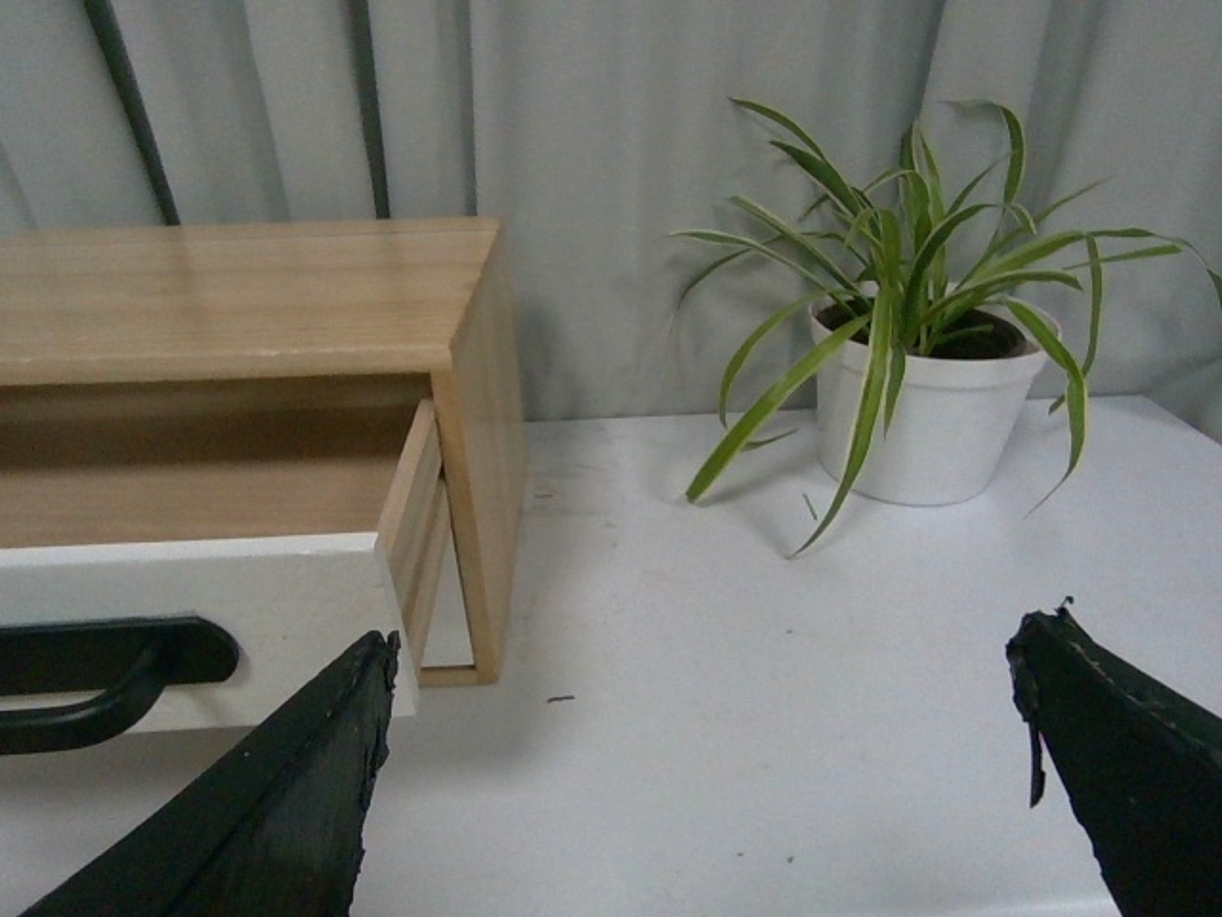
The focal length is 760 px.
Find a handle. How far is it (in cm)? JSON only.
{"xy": [96, 669], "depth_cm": 24.3}
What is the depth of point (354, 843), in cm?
8.9
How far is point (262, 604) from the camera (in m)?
0.239
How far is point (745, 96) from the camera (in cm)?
56.7
